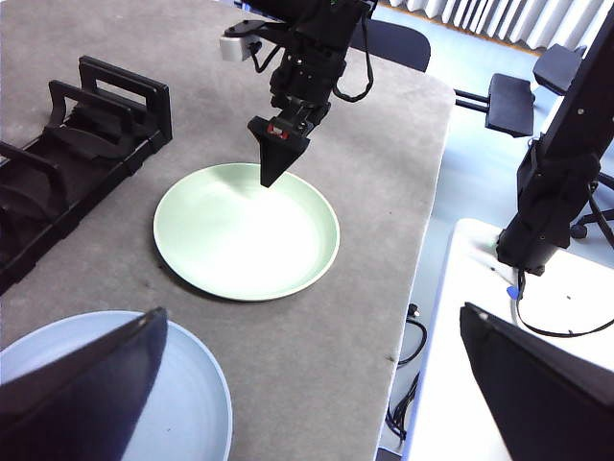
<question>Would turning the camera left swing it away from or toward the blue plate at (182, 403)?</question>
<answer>Toward.</answer>
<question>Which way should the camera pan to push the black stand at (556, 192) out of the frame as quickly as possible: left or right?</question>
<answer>Left.</answer>
